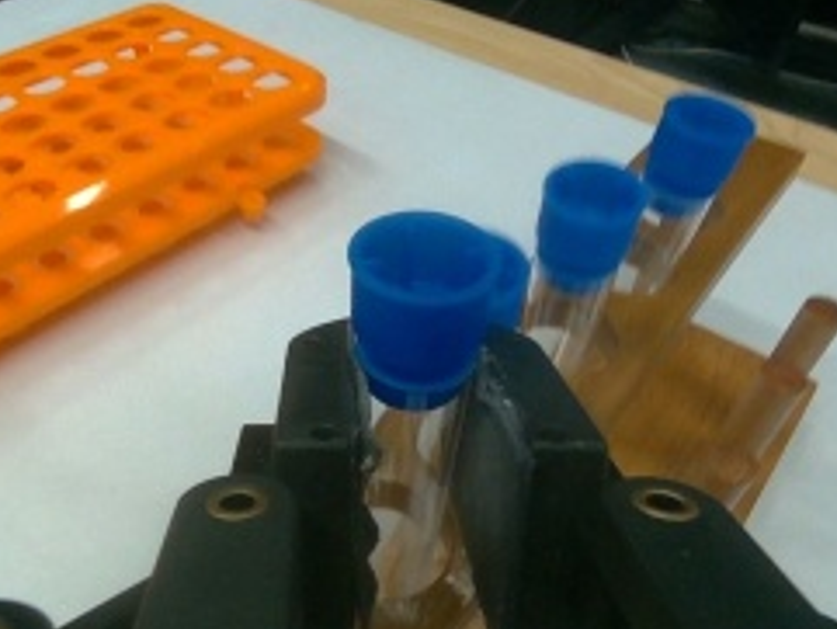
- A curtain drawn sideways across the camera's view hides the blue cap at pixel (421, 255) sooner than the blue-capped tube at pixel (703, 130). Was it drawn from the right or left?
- Left.
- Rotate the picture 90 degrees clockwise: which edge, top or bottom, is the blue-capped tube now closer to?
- Bottom.
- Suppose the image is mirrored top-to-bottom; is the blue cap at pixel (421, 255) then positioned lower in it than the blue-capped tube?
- No.
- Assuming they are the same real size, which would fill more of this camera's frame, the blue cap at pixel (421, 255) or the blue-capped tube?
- The blue cap.
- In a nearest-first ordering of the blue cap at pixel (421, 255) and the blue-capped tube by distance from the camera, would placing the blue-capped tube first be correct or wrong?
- Wrong.
